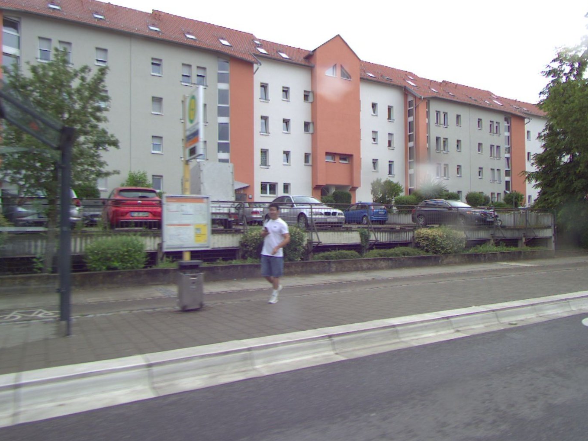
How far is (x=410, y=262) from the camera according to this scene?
15061 mm

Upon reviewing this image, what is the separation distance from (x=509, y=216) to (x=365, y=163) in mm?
20140

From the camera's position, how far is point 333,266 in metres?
13.4

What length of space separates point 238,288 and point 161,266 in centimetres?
243

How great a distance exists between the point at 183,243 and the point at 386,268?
832 centimetres

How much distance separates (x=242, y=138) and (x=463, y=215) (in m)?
17.9

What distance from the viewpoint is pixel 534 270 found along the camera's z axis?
39.9 feet

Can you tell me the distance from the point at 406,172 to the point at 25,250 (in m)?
38.2

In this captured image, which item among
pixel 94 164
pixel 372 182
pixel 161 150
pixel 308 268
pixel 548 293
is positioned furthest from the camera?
pixel 372 182

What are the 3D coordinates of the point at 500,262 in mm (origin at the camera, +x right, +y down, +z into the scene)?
(7485, 1476, 15502)

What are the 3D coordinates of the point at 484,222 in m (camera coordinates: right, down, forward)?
(8.87, 0.08, 19.86)

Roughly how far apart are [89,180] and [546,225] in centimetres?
2172

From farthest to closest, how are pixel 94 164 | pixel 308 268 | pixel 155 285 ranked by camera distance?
1. pixel 308 268
2. pixel 94 164
3. pixel 155 285

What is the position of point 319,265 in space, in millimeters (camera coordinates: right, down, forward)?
(783, 1341, 13135)

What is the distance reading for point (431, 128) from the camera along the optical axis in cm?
4437

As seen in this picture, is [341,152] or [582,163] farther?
[341,152]

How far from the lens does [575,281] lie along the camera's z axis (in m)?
9.02

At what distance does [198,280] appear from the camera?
6.72m

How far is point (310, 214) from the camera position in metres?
15.5

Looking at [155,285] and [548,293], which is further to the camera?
[155,285]

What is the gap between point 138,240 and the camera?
35.4 feet

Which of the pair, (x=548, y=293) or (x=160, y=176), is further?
(x=160, y=176)

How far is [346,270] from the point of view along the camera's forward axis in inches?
522
